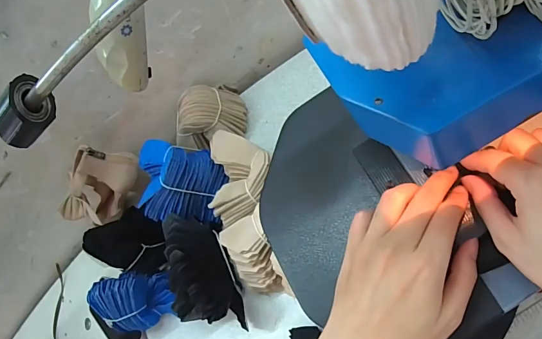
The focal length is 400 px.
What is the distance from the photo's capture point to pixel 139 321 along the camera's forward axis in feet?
1.698

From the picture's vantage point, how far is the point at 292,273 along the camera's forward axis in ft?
0.949

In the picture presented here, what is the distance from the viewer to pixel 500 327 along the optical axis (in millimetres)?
320

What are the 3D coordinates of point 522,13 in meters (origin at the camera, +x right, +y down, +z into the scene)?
(0.118, -0.087, 0.161)

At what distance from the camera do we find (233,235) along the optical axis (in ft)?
1.443

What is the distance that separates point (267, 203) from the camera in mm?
322

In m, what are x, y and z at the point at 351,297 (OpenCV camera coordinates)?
(0.047, 0.076, 0.223)

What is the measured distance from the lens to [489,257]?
0.728ft

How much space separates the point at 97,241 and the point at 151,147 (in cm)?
16.4

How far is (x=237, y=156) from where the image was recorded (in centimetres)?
50.3

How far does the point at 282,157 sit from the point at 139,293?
13.02 inches

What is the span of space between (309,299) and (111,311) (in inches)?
14.39

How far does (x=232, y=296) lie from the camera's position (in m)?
0.463

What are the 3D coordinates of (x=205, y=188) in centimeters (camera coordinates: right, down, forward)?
(-9.0, 2.3, 53.8)

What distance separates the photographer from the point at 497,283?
0.215 metres
